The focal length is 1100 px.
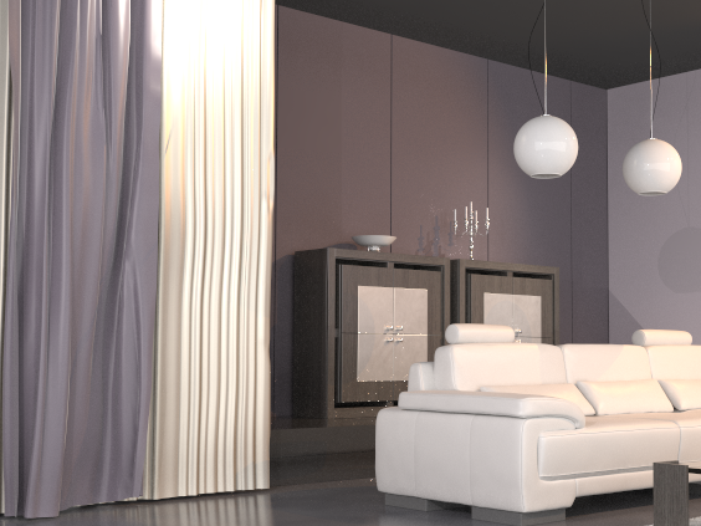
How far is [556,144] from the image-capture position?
202 inches

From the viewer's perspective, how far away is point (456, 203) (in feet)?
27.1

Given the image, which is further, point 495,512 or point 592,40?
point 592,40

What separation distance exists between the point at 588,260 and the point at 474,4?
2853 mm

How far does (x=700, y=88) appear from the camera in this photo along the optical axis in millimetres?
8779

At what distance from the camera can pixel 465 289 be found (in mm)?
7767

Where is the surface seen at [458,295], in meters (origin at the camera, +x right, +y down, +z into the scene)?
(0.75, 0.23, 7.68)

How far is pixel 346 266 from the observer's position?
702 centimetres

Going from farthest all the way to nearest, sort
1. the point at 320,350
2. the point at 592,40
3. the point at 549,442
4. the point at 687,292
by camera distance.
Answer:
1. the point at 687,292
2. the point at 592,40
3. the point at 320,350
4. the point at 549,442

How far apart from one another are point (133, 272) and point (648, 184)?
8.74ft

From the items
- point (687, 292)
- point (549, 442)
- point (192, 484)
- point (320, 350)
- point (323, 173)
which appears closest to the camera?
point (549, 442)

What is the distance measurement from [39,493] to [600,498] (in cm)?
266

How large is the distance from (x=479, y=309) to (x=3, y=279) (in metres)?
3.83

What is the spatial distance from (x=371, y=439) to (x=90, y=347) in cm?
197

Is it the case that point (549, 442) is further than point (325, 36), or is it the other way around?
point (325, 36)

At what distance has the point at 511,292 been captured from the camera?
7.99 metres

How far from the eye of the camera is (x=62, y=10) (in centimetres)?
494

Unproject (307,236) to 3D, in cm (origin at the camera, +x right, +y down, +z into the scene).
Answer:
(-28, -17, 735)

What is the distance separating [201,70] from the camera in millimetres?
5521

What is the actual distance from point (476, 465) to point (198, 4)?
8.76 feet

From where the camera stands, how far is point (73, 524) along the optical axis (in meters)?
4.54

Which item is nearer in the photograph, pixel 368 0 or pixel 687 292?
pixel 368 0

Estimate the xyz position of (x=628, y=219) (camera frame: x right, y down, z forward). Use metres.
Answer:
(2.35, -0.37, 9.25)
